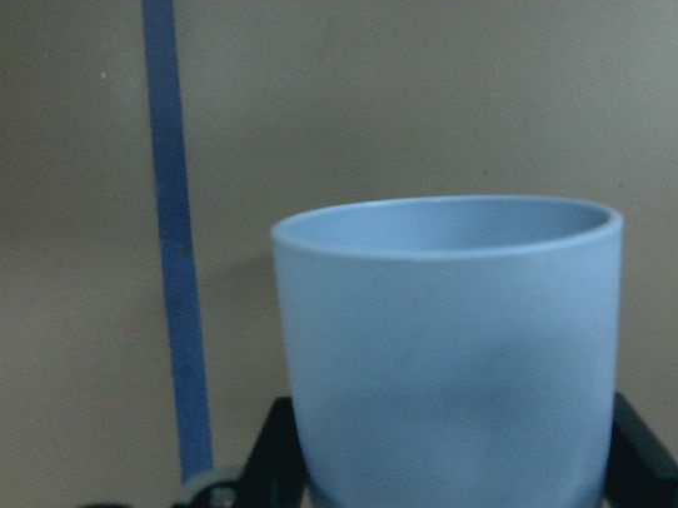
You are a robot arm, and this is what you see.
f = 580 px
The distance from the fingertips to the cup at pixel (448, 323) is 5.5 centimeters.
